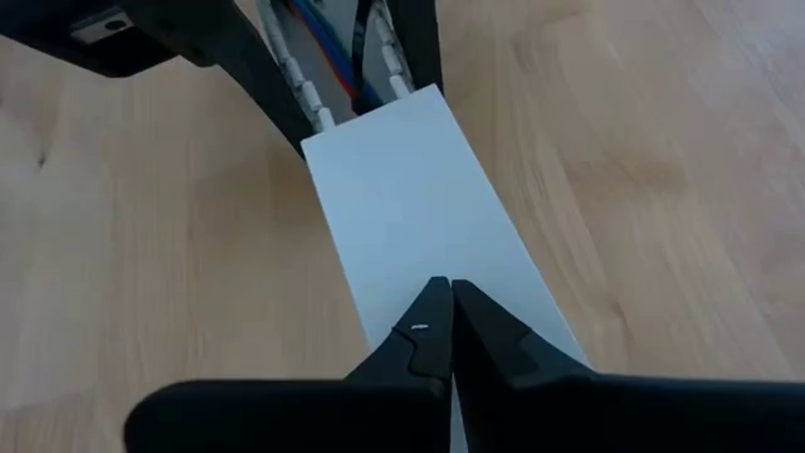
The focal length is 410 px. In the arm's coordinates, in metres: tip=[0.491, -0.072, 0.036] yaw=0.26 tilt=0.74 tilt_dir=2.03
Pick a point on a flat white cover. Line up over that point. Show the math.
Flat white cover: pixel (421, 214)
Where the gripper would land: (456, 317)
Gap right in the picture ≈ -0.005 m
Gap up in the picture ≈ 0.021 m
Picture right, in the arm's axes = (cos(yaw), sin(yaw)) = (cos(0.26), sin(0.26)) = (0.966, 0.257)
Picture up, in the arm's axes = (-sin(yaw), cos(yaw)) = (-0.257, 0.966)
Move = gap right × picture right + gap up × picture up = -0.005 × (0.966, 0.257) + 0.021 × (-0.257, 0.966) = (-0.010, 0.019) m
New position = tip + move = (0.491, -0.072) + (-0.010, 0.019) = (0.481, -0.053) m
Length of the move = √((-0.010)² + 0.019²) = 0.021 m
Already lined up (within 0.02 m)? 0.021 ≥ 0.02, so no
